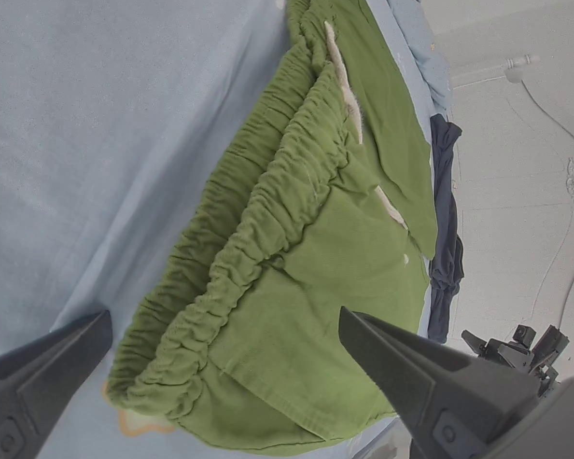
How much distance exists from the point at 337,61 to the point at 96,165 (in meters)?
0.14

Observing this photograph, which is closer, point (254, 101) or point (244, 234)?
point (244, 234)

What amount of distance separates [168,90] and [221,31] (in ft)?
0.16

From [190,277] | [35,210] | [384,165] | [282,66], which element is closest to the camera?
[35,210]

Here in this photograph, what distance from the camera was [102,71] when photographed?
6.0cm

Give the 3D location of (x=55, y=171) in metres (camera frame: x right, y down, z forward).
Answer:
(-0.068, -0.016, 0.053)

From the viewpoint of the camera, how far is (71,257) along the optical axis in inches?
2.31

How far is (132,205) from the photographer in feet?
0.24

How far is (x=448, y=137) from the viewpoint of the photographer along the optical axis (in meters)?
0.61

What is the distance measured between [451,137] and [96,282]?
30.79 inches

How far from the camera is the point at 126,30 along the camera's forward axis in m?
0.06

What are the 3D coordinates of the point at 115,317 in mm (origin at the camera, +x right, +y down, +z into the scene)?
(-57, 33, 73)

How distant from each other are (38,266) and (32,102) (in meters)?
0.05

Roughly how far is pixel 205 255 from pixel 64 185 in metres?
0.05

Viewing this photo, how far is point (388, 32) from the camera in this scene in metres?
0.40

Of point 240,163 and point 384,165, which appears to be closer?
point 240,163

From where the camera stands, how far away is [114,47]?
61 millimetres

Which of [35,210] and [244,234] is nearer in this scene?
[35,210]

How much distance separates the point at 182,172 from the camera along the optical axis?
0.291ft

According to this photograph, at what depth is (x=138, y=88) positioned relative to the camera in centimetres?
7.1

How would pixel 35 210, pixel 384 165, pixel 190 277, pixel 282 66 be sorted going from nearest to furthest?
pixel 35 210
pixel 190 277
pixel 282 66
pixel 384 165

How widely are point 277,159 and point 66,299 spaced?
0.09 meters

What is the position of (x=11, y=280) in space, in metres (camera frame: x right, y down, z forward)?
(-0.076, 0.019, 0.044)
